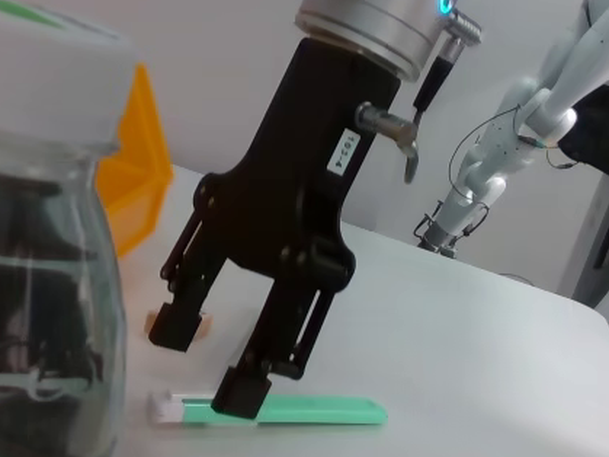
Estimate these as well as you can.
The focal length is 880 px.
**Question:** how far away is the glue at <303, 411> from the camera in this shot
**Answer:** about 41.7 cm

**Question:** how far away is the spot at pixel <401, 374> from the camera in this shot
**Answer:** about 51.0 cm

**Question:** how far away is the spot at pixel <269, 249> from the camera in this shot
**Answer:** about 34.4 cm

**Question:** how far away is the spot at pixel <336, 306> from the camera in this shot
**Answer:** about 58.4 cm

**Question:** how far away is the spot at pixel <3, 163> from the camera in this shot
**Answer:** about 13.8 cm

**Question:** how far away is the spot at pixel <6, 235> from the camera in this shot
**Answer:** about 13.8 cm

